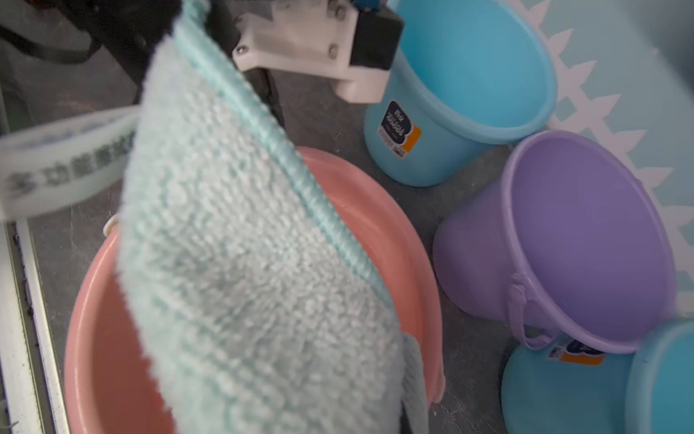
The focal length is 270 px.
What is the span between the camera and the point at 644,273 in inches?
11.27

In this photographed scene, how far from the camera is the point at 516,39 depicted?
1.176ft

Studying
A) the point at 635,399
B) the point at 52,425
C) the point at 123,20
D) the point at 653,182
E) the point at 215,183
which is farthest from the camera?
the point at 653,182

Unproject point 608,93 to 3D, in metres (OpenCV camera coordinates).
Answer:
(0.428, -0.188, 0.433)

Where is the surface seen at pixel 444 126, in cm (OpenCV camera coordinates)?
(10.5, -9.0, 29.0)

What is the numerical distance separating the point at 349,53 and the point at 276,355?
14.8cm

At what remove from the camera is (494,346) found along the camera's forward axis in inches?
15.80

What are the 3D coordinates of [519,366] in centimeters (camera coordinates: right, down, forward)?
(23.2, 18.7, 35.4)

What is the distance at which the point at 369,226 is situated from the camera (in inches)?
9.34

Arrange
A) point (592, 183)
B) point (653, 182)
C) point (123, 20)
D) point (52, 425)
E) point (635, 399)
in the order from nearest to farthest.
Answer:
point (123, 20) → point (635, 399) → point (52, 425) → point (592, 183) → point (653, 182)

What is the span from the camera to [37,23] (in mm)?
408

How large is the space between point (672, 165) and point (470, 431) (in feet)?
1.547

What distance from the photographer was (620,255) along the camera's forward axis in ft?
1.021

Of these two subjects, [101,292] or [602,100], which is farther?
[602,100]

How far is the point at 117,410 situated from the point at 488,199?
0.331 metres

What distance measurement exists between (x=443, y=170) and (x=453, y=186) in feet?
0.370

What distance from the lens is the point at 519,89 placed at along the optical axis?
361 mm

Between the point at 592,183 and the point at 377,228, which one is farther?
the point at 592,183

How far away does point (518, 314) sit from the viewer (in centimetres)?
26.1

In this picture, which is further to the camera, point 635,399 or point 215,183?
point 635,399

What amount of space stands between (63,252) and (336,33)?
1.271 feet

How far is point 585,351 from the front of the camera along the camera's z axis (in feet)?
0.911

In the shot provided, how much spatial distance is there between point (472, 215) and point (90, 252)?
0.448 metres
